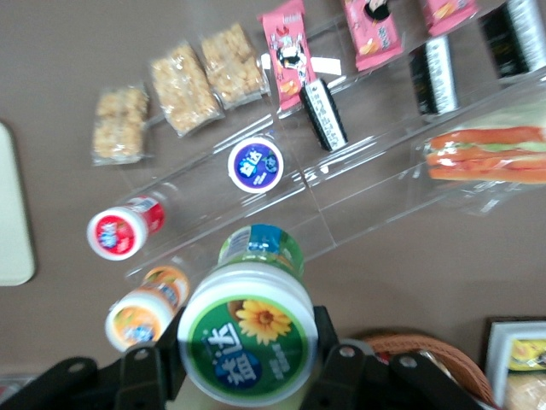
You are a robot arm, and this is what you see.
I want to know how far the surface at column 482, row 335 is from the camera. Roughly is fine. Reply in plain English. It's about 548mm away.
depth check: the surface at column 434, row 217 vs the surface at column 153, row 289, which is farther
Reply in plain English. The surface at column 434, row 217 sits farther back.
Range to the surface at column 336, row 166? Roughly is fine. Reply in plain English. Roughly 491mm from the viewpoint.
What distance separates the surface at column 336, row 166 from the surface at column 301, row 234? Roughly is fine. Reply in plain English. Looks like 117mm.
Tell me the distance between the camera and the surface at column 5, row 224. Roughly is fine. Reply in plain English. That's 517mm.
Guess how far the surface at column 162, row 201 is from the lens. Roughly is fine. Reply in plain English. The surface at column 162, row 201 sits about 505mm away.
